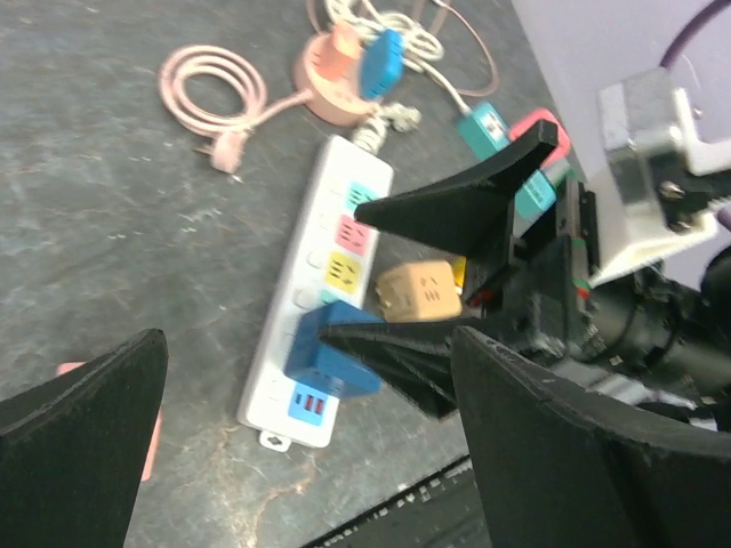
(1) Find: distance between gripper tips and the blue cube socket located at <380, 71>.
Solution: Approx. 434 mm
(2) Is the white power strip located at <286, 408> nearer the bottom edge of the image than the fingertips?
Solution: Yes
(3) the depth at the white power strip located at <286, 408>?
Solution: Approx. 407 mm
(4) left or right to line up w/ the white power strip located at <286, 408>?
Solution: Left
